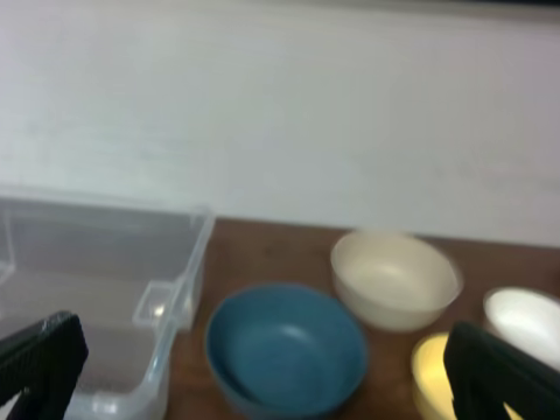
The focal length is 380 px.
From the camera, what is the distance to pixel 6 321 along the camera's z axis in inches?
17.66

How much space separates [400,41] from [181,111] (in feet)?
1.113

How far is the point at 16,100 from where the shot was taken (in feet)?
1.919

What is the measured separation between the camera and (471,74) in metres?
0.564

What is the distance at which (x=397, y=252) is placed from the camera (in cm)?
58.8

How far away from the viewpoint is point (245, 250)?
62.6 cm

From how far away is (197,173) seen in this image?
0.647 m

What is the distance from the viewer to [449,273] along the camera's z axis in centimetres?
51.9

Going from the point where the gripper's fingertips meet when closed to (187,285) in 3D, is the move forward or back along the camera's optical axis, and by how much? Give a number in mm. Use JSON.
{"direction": "forward", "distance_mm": 262}

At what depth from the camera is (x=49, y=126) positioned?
23.92 inches

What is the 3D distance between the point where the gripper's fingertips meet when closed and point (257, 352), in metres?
0.383

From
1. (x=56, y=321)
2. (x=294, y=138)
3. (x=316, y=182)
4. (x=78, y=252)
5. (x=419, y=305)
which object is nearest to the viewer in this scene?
(x=56, y=321)

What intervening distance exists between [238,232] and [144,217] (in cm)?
21.9

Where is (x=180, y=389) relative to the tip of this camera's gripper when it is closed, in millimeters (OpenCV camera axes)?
(-103, 161, 311)

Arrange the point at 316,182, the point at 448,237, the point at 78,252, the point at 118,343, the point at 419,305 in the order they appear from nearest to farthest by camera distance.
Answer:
the point at 118,343 → the point at 78,252 → the point at 419,305 → the point at 316,182 → the point at 448,237

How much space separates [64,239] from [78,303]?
8.9 centimetres

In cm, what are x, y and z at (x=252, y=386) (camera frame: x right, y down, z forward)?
(-3.1, 19.5, 41.6)

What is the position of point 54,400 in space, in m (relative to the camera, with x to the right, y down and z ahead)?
(-0.052, 0.044, 0.083)

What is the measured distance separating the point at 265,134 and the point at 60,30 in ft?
1.108

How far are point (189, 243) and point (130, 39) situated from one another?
1.025 ft

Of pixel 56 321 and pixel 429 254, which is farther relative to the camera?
pixel 429 254

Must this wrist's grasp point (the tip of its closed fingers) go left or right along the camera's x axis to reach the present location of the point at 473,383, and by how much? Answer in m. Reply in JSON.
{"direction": "right", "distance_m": 0.047}

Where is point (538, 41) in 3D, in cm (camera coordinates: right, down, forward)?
(36.1, -23.6, 54.6)

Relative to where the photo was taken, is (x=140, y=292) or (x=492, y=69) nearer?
(x=140, y=292)

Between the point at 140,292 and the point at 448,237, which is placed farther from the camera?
the point at 448,237

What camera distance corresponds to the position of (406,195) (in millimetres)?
668

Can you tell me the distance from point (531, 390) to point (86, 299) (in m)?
0.531
